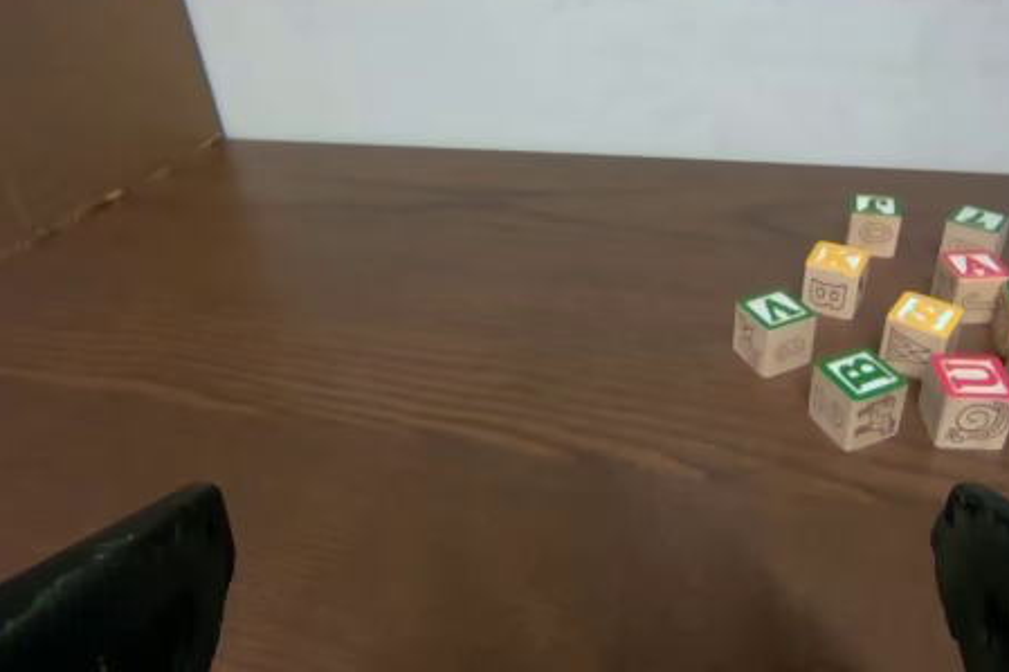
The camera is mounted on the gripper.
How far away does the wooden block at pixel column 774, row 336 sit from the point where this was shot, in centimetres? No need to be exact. about 36 centimetres
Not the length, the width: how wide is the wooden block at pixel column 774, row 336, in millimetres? about 39 millimetres
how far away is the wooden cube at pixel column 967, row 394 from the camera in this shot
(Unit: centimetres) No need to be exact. about 31 centimetres
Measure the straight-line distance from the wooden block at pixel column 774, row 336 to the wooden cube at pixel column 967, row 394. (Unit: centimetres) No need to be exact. about 9 centimetres
